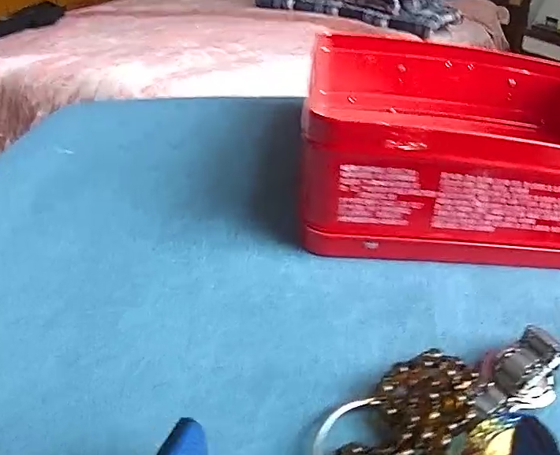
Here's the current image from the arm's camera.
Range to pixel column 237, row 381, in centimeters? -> 16.5
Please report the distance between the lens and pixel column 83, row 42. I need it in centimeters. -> 104.3
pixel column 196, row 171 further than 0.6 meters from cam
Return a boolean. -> false
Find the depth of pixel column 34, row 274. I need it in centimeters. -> 22.1
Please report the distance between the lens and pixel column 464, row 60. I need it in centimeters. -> 37.9
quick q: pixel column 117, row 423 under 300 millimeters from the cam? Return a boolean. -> true
